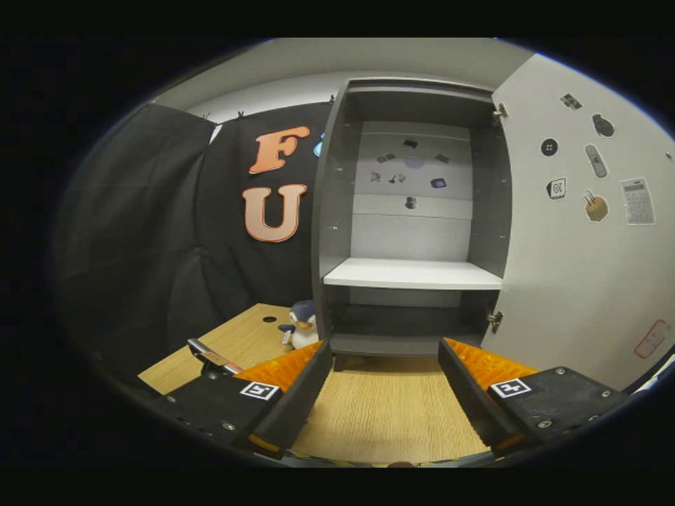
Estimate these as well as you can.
Hey, which is nearer the camera, pixel <549, 292> or pixel <404, 245>?
(1) pixel <404, 245> (2) pixel <549, 292>
2
Please compare pixel <557, 274> and pixel <362, 323> and say which is nearer to the camera.
(1) pixel <557, 274> (2) pixel <362, 323>
1
I'm trying to tell which is farther from the camera, pixel <444, 391> or pixel <411, 153>.
(1) pixel <411, 153> (2) pixel <444, 391>
1
How far off is pixel <472, 152> from whoever took this picture?
(1) 16.5 centimeters (2) 38.9 centimeters (3) 59.8 centimeters (4) 25.3 centimeters
3
How far is it from pixel <362, 323> over to pixel <557, 274>?
(1) 27.7 centimeters (2) 51.4 centimeters
2
